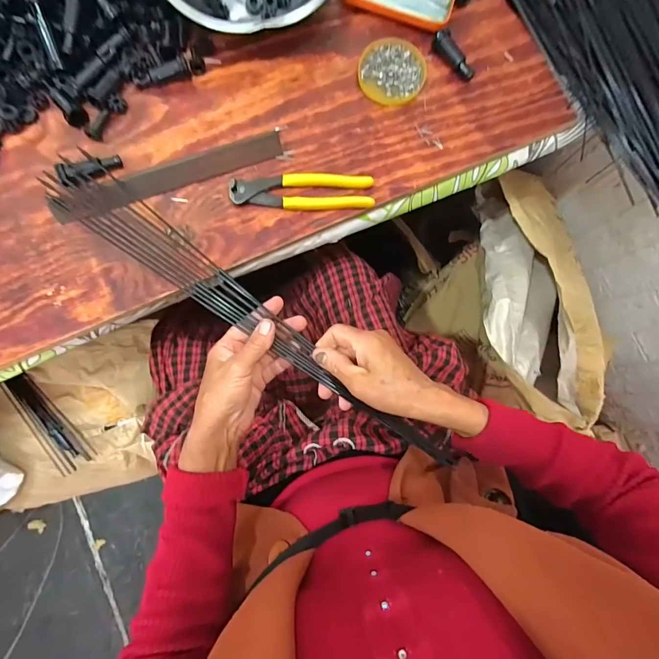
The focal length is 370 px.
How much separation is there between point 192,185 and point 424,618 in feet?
1.491

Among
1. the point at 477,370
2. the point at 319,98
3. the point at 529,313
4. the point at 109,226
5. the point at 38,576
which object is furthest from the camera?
the point at 38,576

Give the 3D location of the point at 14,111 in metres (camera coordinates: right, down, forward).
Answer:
(-0.356, -0.246, 0.414)

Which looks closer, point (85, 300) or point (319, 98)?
point (85, 300)

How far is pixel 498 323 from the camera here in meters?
0.606

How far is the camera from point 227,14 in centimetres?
45.6

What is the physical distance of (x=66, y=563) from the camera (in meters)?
1.097

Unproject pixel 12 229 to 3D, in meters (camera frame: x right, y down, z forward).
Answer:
(-0.360, -0.113, 0.416)

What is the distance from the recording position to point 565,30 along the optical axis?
1.539 ft

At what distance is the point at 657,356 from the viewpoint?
2.493 feet

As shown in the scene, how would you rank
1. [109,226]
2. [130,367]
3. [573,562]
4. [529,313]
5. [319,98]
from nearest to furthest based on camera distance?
[573,562], [109,226], [319,98], [529,313], [130,367]

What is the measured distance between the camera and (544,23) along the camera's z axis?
1.581ft

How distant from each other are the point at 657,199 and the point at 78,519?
1521mm

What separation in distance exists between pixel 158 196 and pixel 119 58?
176mm

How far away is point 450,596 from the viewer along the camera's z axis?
0.674 ft

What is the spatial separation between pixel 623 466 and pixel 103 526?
1316 millimetres

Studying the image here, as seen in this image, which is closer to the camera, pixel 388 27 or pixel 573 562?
pixel 573 562

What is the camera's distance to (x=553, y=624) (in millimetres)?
162

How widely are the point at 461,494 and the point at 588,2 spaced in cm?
61.4

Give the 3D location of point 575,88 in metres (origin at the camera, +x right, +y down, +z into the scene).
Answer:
(0.323, -0.317, 0.481)

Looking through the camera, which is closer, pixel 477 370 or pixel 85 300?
pixel 85 300

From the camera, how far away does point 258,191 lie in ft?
1.394

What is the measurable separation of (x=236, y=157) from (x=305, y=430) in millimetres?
377
